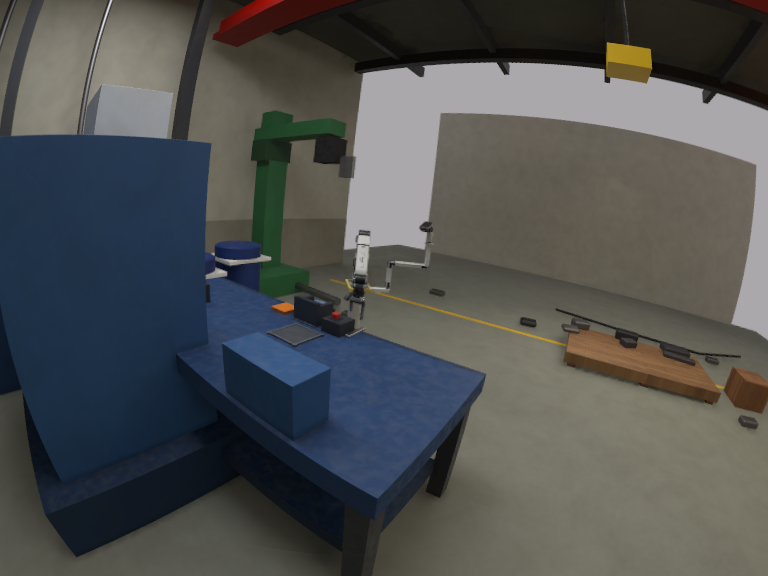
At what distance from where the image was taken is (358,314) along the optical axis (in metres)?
2.575

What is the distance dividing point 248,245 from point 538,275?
30.221 feet

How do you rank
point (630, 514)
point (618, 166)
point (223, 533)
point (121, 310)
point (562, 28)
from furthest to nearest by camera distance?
point (618, 166) > point (562, 28) > point (630, 514) > point (223, 533) > point (121, 310)

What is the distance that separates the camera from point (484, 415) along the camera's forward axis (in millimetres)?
2701

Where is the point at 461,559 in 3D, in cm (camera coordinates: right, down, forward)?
(39.6, 138.9, 133.5)

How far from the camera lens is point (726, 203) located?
646.6 cm

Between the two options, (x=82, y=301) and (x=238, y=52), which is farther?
(x=238, y=52)

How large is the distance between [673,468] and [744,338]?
27.271 feet

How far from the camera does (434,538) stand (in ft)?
4.842

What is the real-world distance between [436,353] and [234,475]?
8.751ft

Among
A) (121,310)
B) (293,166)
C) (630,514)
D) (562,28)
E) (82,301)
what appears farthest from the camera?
(293,166)

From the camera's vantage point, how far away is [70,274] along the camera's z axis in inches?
36.89

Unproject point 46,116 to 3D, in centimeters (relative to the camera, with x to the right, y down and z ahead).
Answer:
(-438.6, -222.9, 246.8)

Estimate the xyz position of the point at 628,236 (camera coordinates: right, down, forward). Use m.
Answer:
(7.515, -1.583, 8.584)

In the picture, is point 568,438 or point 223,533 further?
point 568,438

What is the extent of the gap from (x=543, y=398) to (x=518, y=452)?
98.1cm

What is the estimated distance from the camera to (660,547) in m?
1.154

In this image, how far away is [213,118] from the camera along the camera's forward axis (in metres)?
4.742

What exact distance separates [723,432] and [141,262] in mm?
5056

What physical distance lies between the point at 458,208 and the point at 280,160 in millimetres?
7705

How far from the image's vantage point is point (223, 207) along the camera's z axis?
17.827ft

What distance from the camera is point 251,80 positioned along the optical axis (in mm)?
5080

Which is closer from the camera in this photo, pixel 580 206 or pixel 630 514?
pixel 630 514
